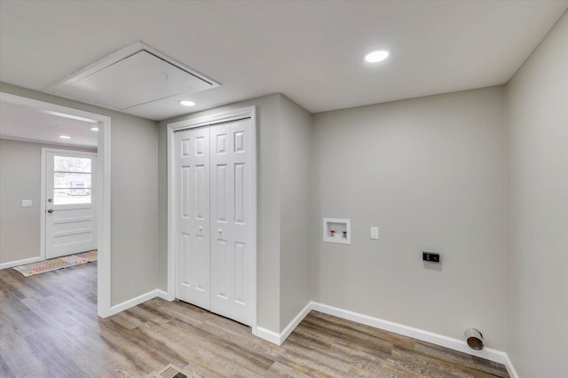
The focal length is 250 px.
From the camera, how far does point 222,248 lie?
2.76 m

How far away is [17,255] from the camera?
4.56 metres

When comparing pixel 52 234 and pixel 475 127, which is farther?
pixel 52 234

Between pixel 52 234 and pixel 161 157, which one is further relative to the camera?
pixel 52 234

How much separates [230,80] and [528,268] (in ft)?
8.56

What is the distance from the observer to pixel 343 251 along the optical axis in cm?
280

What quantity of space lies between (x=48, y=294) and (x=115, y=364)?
2.27 metres

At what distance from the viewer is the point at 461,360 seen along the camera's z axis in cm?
210

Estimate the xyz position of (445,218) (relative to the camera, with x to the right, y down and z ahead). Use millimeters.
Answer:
(1510, 279, 2305)

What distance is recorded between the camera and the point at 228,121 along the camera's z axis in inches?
105

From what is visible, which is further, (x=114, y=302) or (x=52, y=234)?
(x=52, y=234)

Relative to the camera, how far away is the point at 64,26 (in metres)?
1.36

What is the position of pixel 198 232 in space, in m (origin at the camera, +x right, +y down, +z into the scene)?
(-1.03, 0.53, 2.97)

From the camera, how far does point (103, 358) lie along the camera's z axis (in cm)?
212

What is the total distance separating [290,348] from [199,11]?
264cm

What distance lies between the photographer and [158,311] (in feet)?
9.58

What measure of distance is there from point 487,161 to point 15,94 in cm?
416

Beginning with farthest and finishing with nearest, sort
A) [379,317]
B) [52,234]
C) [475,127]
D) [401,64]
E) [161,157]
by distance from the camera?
[52,234], [161,157], [379,317], [475,127], [401,64]

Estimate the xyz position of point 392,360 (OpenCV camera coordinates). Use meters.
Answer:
(0.93, 1.47, 2.10)

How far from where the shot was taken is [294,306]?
8.59 ft

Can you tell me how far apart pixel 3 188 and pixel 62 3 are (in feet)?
17.1

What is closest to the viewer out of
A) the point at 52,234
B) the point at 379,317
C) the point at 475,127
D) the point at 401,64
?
the point at 401,64

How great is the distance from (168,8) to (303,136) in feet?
5.83
